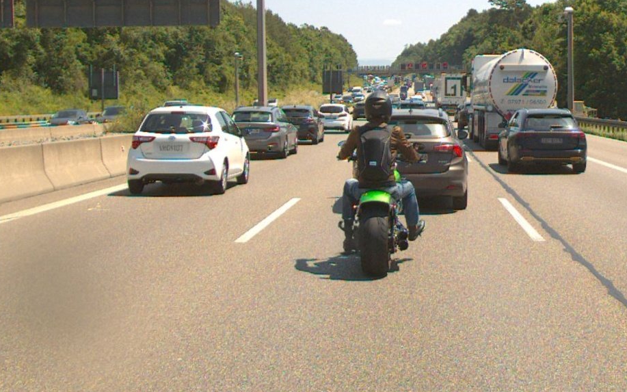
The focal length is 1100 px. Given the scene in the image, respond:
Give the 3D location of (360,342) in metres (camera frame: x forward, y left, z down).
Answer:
(7.46, -0.32, 0.92)

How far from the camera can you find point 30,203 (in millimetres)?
18392

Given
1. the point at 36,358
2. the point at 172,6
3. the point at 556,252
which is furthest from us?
the point at 172,6

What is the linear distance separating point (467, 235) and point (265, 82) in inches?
1656

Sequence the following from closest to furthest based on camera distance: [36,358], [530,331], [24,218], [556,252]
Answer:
[36,358] < [530,331] < [556,252] < [24,218]

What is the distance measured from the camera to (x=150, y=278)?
10365mm

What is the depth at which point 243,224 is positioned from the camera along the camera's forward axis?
14.9 m

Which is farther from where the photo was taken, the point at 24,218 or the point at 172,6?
the point at 172,6

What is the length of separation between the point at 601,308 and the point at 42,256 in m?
6.16

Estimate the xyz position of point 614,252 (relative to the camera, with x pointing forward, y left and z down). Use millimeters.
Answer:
(11706, -3234, 595)

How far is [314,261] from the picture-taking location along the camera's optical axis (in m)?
11.2

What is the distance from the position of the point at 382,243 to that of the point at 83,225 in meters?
6.24

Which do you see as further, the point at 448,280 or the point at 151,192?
the point at 151,192

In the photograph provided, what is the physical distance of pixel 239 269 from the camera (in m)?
10.9

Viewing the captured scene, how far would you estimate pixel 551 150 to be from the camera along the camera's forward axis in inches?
984

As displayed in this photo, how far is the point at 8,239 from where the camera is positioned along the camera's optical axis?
13.5 m

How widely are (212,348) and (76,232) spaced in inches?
282

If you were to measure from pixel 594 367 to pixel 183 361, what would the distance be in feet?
8.25

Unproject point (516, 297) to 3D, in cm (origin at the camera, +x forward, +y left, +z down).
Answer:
(911, -168, 81)

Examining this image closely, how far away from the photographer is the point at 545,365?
21.8 ft

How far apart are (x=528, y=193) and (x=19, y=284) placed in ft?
38.4

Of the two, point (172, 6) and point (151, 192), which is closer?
point (151, 192)

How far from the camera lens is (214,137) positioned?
1933 centimetres
